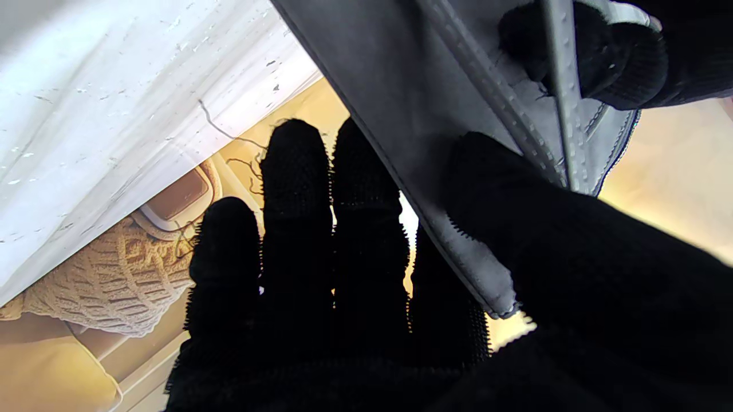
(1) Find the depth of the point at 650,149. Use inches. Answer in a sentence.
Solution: The point at 650,149 sits 28.2 inches from the camera.
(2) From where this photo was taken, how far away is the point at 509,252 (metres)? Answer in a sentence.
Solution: The distance between the lens and the point at 509,252 is 0.067 metres.
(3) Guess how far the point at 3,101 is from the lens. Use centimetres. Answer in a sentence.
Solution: The camera is separated from the point at 3,101 by 13.5 centimetres.
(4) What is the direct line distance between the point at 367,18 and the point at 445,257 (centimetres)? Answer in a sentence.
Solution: The distance of the point at 367,18 from the point at 445,257 is about 7.5 centimetres.
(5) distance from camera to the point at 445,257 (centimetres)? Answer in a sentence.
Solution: The point at 445,257 lies at roughly 10.0 centimetres from the camera.
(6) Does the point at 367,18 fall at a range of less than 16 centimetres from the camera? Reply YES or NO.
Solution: YES.
